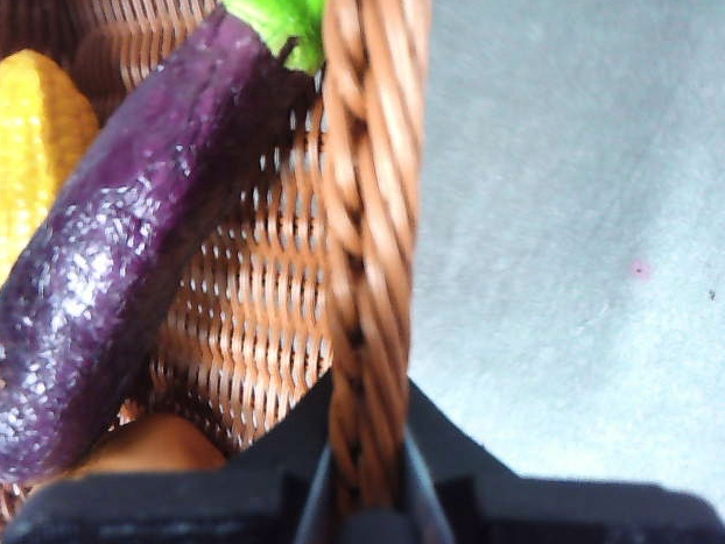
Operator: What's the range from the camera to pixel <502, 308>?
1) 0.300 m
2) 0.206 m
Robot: 1)
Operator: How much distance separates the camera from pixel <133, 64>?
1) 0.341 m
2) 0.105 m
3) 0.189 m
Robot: 3)
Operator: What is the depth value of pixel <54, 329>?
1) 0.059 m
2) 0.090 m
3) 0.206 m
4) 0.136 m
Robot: 4)
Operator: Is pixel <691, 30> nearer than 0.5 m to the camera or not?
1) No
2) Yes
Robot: 2)
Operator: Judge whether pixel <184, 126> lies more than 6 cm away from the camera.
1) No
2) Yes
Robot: 2)
